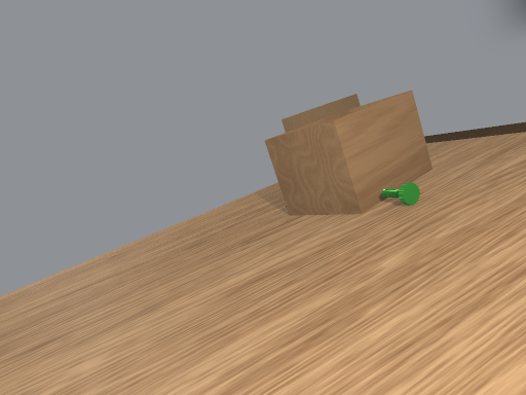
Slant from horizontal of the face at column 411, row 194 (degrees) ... 90
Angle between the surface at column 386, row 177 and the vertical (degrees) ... 0
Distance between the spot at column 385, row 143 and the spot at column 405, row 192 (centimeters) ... 11
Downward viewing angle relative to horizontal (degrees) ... 10
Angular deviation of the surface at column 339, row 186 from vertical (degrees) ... 0
